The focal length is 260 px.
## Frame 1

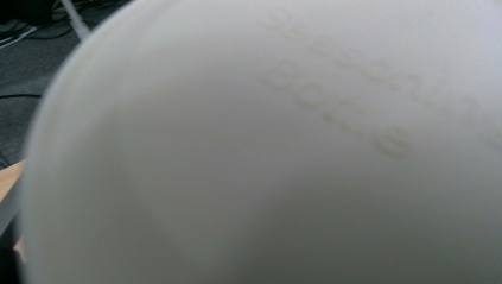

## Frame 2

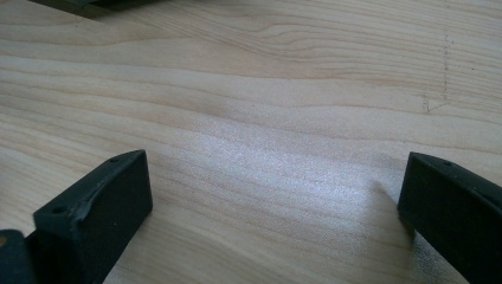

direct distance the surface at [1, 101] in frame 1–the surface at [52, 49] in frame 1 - 1.9 feet.
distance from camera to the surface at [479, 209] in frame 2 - 0.2 feet.
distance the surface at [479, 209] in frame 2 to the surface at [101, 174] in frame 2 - 0.3 feet.
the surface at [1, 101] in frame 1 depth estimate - 5.3 feet.
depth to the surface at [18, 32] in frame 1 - 6.8 feet.
